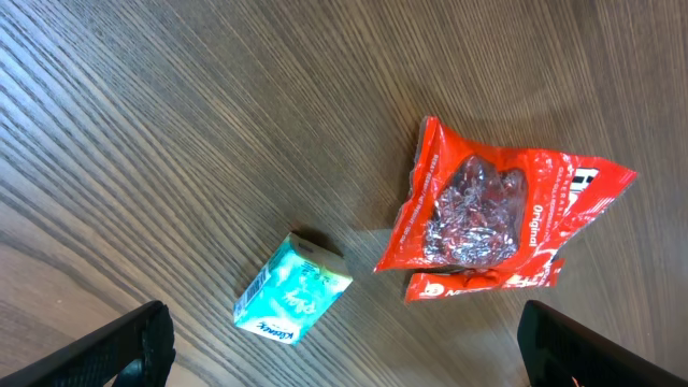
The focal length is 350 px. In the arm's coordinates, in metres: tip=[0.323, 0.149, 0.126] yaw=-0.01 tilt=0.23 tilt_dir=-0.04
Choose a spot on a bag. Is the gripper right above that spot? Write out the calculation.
Bag: at (502, 200)
Spot straight below the gripper: (293, 150)
Error right in the image ~ 0.131 m
Error up in the image ~ -0.031 m
Image right, in the arm's axes = (cos(yaw), sin(yaw)) = (cos(-0.01), sin(-0.01)) = (1.000, -0.010)
Image up, in the arm's axes = (-sin(yaw), cos(yaw)) = (0.010, 1.000)
Move = error right * image right + error up * image up = 0.131 * (1.000, -0.010) + (-0.031) * (0.010, 1.000) = (0.131, -0.032) m
Target = tip + move = (0.323, 0.149) + (0.131, -0.032) = (0.454, 0.117) m
Length of the move = sqrt(0.131**2 + (-0.032)**2) = 0.135 m
Lined up (within 0.02 m)? 0.135 >= 0.02, so no
